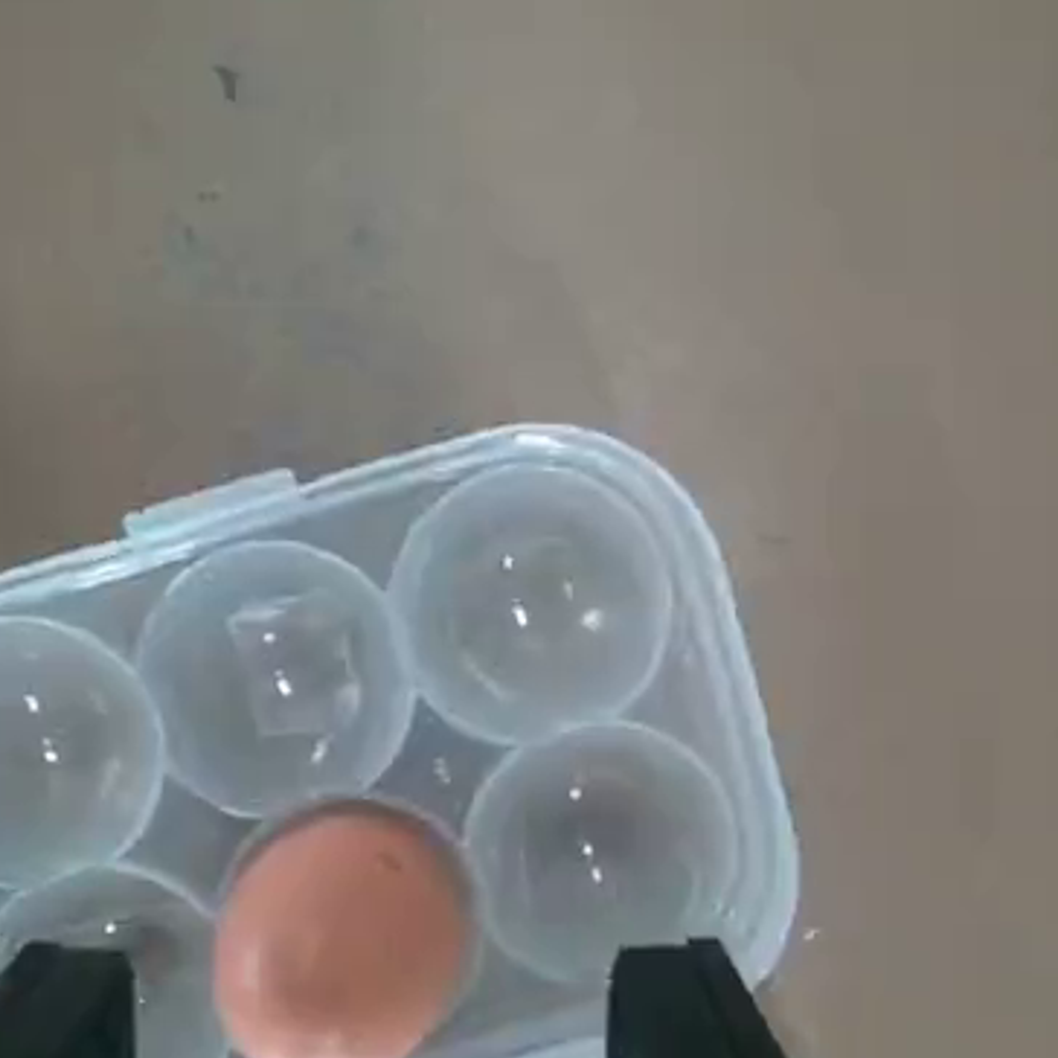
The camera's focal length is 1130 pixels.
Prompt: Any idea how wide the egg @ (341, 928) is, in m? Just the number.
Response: 0.048

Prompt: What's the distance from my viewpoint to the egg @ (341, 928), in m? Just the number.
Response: 0.189

